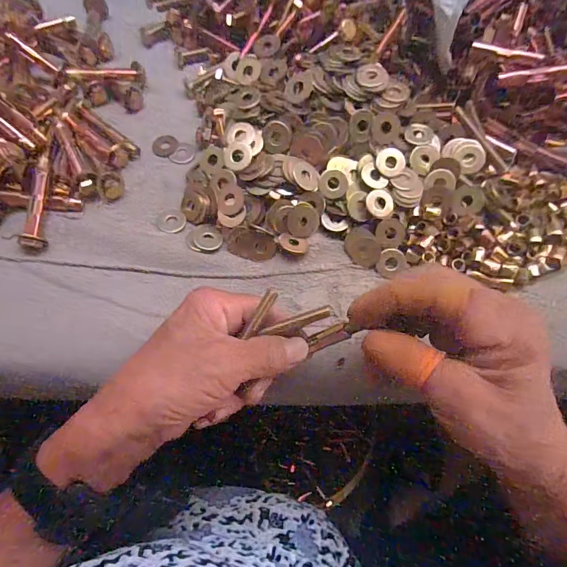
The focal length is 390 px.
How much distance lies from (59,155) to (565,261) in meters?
0.374

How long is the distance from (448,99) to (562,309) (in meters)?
0.170

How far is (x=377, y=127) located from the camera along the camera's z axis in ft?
0.954

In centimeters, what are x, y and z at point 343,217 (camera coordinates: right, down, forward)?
(4.3, -4.7, 29.1)

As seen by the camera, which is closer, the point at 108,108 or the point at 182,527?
the point at 182,527

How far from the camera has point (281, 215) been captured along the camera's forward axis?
0.929ft

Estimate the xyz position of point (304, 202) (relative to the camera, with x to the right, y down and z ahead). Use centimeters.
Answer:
(1.4, -5.7, 28.5)

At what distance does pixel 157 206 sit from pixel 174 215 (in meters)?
0.015

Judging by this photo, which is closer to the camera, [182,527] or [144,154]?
[182,527]

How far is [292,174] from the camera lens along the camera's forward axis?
0.914 ft

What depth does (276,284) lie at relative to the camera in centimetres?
27.6

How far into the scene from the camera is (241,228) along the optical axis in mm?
282

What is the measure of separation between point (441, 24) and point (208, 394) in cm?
30.0

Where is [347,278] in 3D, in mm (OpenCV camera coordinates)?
(45, -2, 283)

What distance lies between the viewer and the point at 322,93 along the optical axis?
0.285 meters

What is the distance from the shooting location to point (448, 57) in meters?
0.298

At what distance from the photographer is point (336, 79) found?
28.7cm

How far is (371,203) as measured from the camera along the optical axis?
283 mm

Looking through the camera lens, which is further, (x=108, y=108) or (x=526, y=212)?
(x=108, y=108)

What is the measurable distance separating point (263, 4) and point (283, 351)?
0.926ft

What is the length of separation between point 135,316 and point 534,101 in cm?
32.3
